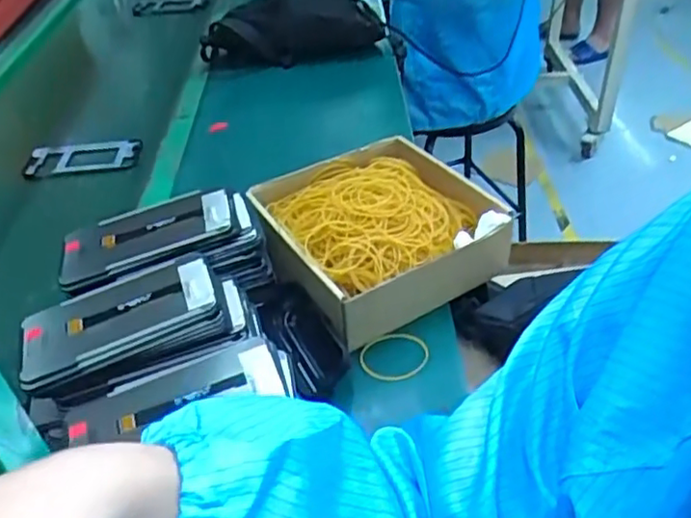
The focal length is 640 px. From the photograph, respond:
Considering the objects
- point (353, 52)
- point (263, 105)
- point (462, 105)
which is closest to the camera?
point (263, 105)

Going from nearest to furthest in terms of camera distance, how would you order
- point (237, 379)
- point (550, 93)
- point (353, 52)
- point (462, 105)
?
point (237, 379)
point (353, 52)
point (462, 105)
point (550, 93)

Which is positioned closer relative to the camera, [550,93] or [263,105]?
[263,105]

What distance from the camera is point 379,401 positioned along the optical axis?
54.4 centimetres

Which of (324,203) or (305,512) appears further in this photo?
(324,203)

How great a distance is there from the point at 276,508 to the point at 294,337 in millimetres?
340

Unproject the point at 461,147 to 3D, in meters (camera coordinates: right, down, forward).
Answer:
(0.357, -0.345, 2.005)

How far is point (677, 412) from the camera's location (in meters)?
0.238

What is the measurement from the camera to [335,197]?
2.017 ft

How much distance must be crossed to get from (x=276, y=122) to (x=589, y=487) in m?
0.839

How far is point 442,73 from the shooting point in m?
1.332

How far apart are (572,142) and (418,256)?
6.784 ft

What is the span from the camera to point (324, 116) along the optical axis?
1.045 m

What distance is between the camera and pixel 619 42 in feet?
7.271

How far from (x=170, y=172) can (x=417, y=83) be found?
602 mm

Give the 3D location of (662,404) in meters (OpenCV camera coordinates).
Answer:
(0.117, 0.054, 0.242)

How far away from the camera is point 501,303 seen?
1.970ft

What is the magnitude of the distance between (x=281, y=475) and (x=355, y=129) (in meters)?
0.956

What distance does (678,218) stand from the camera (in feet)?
0.861

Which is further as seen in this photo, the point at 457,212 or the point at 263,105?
the point at 263,105

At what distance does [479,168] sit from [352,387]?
1.747 meters

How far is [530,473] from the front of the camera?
0.944 feet

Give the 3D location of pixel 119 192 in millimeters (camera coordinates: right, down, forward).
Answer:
(-327, -97, 915)
